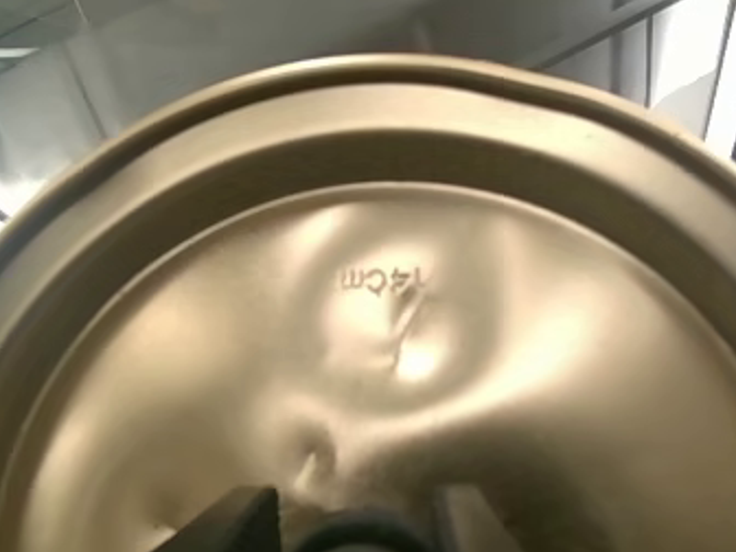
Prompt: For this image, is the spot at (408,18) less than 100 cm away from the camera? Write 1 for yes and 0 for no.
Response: 0

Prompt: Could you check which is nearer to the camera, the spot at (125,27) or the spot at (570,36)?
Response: the spot at (125,27)

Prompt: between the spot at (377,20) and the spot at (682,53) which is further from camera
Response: the spot at (682,53)

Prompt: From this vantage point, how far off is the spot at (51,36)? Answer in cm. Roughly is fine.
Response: 177 cm

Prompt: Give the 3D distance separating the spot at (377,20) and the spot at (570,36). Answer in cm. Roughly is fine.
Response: 53 cm

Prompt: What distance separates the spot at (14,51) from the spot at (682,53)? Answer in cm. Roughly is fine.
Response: 165 cm

